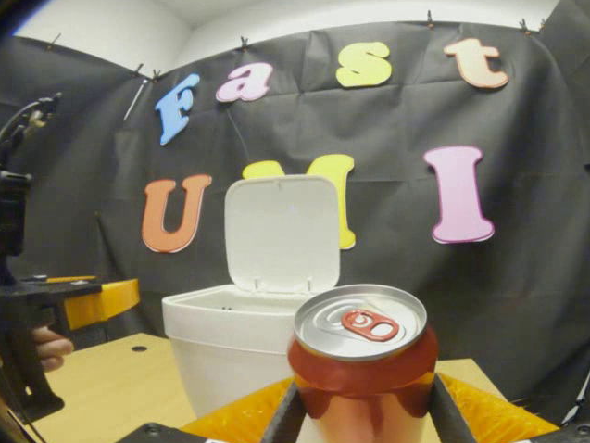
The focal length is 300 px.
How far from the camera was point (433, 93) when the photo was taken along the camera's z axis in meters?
0.781

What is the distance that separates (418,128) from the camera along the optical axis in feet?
2.581

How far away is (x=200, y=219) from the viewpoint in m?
0.972

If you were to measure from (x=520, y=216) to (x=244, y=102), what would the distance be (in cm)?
101.3

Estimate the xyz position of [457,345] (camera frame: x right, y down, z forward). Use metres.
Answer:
(0.419, 0.377, 0.638)

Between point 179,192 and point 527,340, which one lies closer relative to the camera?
point 527,340

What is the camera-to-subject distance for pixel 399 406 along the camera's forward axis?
0.291 ft

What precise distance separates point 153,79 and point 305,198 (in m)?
1.425

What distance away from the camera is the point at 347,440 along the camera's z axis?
9.8 cm

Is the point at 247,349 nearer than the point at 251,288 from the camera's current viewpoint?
Yes

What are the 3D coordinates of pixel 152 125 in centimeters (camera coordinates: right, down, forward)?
(-66.6, -48.7, 115.6)

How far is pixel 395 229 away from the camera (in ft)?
2.470

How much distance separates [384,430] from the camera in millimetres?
91

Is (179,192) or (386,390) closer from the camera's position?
(386,390)

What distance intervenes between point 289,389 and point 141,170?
1.228 metres

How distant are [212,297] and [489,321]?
0.677 m

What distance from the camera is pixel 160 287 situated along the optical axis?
962mm
